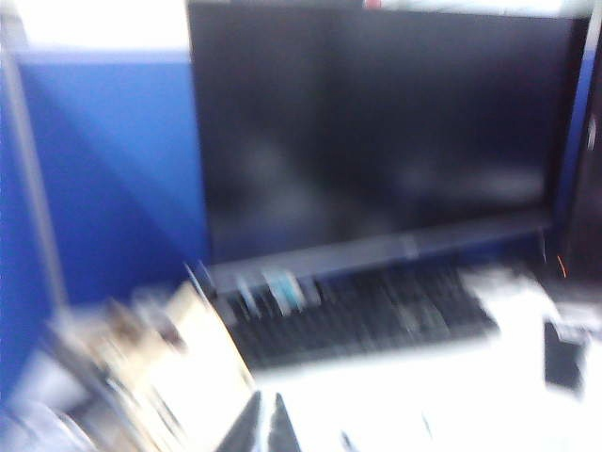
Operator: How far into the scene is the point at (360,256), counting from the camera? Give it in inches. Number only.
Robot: 24.9
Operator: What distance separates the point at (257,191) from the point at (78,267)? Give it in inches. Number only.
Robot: 14.4
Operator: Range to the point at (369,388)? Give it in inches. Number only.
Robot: 22.8
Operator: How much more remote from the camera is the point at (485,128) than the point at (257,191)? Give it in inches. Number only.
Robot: 4.2
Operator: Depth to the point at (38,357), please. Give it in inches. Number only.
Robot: 24.1
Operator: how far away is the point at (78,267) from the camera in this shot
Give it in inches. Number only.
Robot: 27.5
